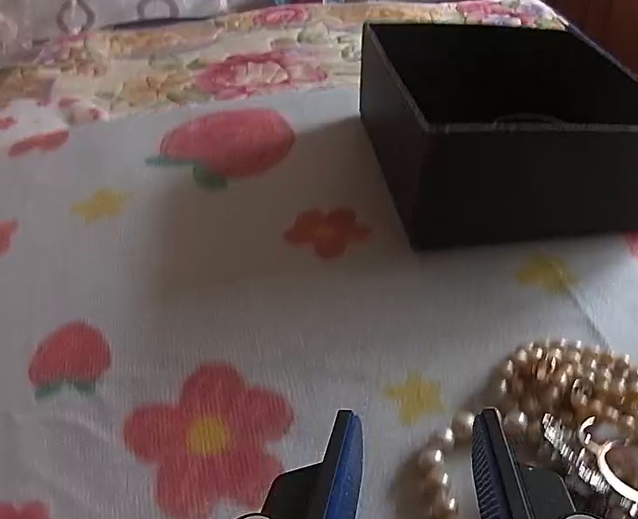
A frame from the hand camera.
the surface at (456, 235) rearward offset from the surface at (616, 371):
4.7 centimetres
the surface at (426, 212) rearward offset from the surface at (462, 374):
3.0 centimetres
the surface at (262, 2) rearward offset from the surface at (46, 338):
171.6 centimetres
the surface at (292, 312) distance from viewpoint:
19.7 centimetres
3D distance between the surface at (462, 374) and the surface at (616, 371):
5.6 centimetres
